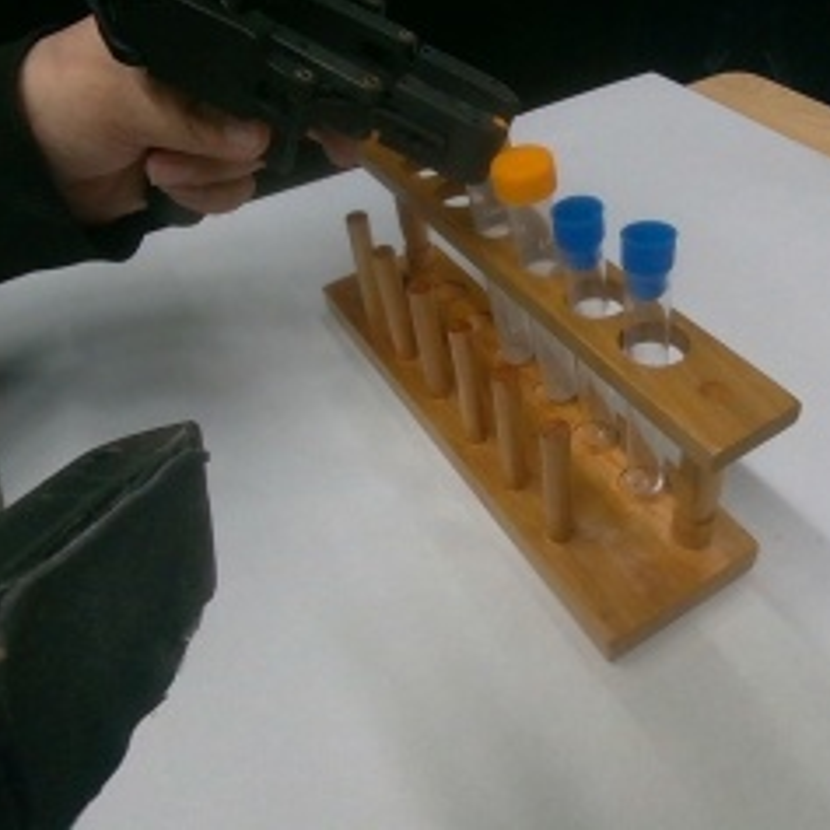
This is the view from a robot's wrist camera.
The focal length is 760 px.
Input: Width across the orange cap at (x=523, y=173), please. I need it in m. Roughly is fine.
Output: 0.02
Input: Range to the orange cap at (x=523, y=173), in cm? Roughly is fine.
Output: 24
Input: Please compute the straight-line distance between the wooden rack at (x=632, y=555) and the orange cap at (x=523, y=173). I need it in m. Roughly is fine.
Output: 0.14
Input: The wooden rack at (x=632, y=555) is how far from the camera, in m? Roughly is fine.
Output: 0.27
